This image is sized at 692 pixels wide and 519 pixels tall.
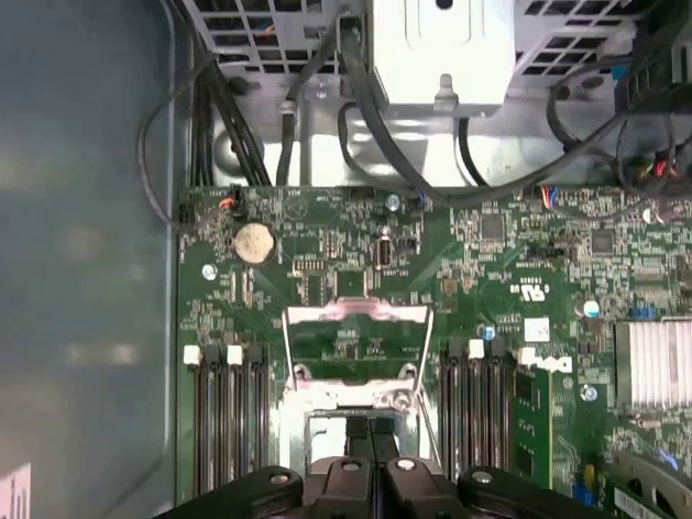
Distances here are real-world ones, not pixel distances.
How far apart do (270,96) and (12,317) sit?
178 mm

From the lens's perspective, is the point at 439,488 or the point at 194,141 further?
the point at 194,141

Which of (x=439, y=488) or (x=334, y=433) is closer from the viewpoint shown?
(x=439, y=488)

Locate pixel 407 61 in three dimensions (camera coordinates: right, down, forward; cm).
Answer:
(2.1, -6.7, 14.7)

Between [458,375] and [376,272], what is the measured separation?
2.62 inches

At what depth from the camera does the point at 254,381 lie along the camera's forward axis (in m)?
0.22

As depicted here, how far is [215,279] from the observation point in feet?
0.73

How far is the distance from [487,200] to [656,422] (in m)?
0.14

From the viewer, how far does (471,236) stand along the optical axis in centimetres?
22.7

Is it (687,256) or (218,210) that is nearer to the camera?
(218,210)

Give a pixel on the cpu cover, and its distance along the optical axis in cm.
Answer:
(355, 308), 22.3 cm

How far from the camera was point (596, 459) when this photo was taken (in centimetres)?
22.1

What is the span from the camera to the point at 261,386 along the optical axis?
21.8 cm

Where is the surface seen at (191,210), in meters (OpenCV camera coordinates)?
(-0.079, -0.025, 0.222)

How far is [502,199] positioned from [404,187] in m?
0.05

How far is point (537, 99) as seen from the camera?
0.25m

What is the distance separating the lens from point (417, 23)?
148 mm

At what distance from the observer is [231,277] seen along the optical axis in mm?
223
